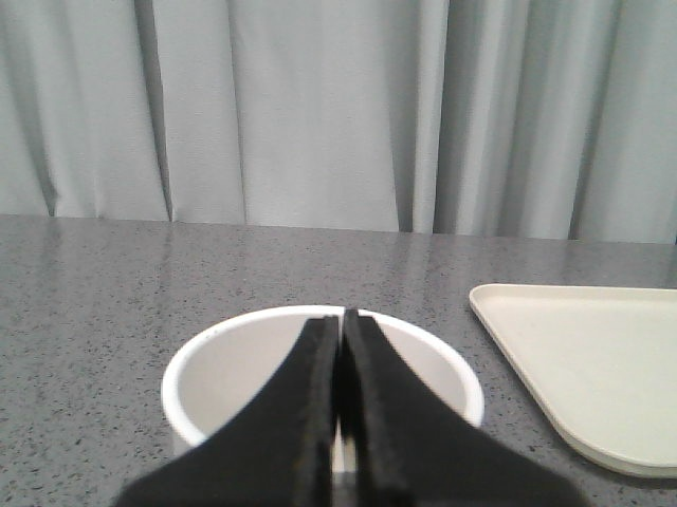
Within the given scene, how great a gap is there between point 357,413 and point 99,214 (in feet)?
2.005

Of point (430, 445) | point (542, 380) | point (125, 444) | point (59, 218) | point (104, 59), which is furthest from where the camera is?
point (59, 218)

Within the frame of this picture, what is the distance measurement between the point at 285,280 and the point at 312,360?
0.376 metres

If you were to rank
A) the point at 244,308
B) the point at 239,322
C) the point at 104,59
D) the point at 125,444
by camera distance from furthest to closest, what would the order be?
the point at 104,59 > the point at 244,308 > the point at 125,444 > the point at 239,322

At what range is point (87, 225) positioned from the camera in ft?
1.956

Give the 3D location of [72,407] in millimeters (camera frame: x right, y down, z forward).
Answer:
(-142, 95, 279)

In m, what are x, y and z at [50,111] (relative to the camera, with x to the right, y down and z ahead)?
(-0.329, -0.135, 0.596)

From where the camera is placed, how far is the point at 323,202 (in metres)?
0.636

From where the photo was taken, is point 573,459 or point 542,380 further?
point 542,380

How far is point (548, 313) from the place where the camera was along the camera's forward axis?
422mm

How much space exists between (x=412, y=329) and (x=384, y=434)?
0.122 metres

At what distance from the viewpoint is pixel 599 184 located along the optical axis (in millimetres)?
675

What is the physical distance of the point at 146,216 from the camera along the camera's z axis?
2.056 ft

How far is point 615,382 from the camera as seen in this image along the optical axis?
32.6 cm

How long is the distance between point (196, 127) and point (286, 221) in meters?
0.152

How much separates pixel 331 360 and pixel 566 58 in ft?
2.015

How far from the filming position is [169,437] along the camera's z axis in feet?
0.849

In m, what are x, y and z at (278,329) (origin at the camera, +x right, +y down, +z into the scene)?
(-0.023, 0.038, 0.197)

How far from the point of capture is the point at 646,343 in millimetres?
379

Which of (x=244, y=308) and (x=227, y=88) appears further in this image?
(x=227, y=88)

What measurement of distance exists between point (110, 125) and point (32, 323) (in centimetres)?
29.2

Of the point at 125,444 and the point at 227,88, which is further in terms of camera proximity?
the point at 227,88

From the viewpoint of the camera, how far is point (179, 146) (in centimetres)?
59.8
